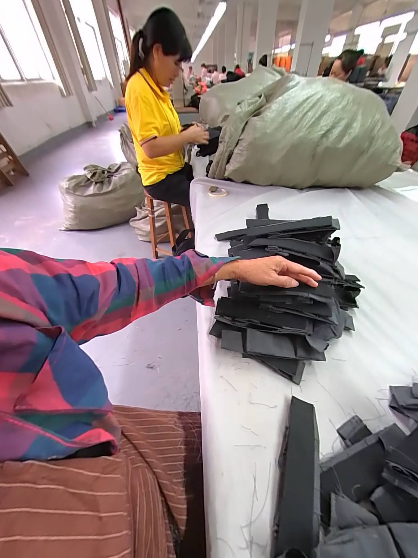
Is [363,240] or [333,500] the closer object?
[333,500]

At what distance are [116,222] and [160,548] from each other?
7.764 feet

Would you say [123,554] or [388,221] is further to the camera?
[388,221]

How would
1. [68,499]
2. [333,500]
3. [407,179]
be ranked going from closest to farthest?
[68,499] → [333,500] → [407,179]

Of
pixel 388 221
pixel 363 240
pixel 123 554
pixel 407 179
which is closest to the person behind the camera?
pixel 123 554

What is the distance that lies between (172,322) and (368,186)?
1289 mm

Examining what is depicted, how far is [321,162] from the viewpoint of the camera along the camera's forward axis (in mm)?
904

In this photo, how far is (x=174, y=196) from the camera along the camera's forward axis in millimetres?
1310

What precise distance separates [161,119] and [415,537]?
1540 mm

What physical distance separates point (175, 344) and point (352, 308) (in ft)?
3.23

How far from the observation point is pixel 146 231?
189.7 cm

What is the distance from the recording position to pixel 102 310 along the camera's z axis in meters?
0.27

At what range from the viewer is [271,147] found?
2.835ft

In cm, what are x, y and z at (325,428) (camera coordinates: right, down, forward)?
(19.2, 24.7, 34.2)

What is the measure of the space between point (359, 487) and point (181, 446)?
0.913 ft

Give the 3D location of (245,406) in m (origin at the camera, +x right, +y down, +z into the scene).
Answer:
(0.065, 0.225, 0.366)

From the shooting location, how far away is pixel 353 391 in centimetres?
38.1

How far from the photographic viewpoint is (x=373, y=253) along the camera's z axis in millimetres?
670

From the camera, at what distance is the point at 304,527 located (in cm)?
25.5

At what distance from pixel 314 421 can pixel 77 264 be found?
42.8cm

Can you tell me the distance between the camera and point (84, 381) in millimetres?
192

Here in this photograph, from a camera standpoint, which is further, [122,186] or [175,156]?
[122,186]

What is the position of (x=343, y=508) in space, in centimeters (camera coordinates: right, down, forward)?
(17.2, 29.3, 26.4)
